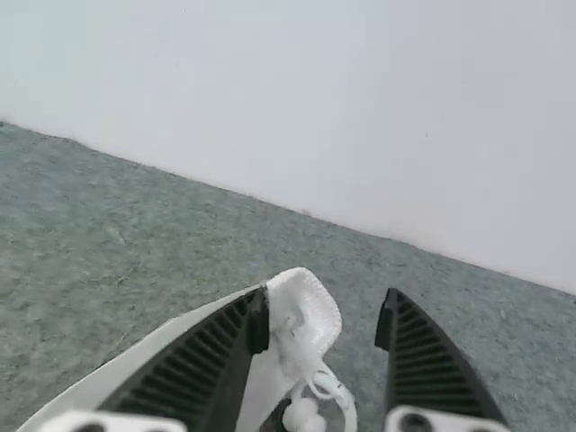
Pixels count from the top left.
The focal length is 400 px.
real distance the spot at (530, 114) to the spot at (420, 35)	12.5 cm.
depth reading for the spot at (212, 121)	44.7 cm.
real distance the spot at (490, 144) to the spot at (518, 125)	2.9 cm.
